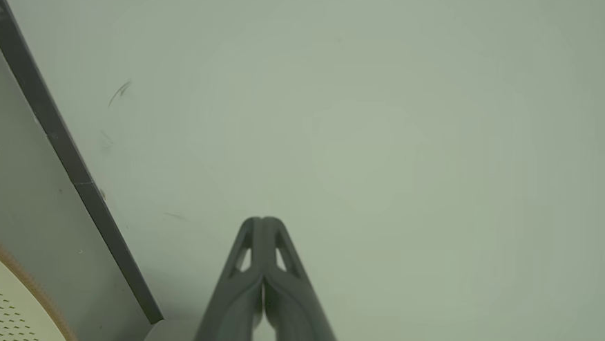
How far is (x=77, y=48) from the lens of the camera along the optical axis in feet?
1.599

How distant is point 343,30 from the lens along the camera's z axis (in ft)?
1.547

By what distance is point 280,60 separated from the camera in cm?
49.4

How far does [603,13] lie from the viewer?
0.434m

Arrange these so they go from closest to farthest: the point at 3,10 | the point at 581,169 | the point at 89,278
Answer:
1. the point at 3,10
2. the point at 581,169
3. the point at 89,278

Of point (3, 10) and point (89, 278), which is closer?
point (3, 10)

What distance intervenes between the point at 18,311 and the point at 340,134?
0.493m

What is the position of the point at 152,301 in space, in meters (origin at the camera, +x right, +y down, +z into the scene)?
(-0.367, 0.322, 0.785)

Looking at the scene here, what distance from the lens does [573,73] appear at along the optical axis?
472mm

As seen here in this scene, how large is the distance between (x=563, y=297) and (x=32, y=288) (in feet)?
2.858

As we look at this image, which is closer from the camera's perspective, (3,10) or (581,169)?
(3,10)

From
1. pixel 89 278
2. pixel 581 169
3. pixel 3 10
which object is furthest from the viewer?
pixel 89 278

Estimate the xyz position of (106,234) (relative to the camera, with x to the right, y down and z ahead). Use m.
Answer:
(-0.415, 0.136, 0.673)

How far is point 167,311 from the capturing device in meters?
0.800

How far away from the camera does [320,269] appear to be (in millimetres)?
696

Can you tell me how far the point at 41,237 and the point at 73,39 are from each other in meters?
0.330

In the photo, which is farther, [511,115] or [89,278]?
[89,278]

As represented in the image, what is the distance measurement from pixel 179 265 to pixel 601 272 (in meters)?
0.812

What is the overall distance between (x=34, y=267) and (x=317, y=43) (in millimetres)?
569

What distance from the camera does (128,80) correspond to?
0.511 metres

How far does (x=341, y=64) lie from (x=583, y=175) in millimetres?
405

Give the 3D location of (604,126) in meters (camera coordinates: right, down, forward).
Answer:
(0.424, -0.061, 0.504)

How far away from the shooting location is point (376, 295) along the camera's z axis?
2.369 feet
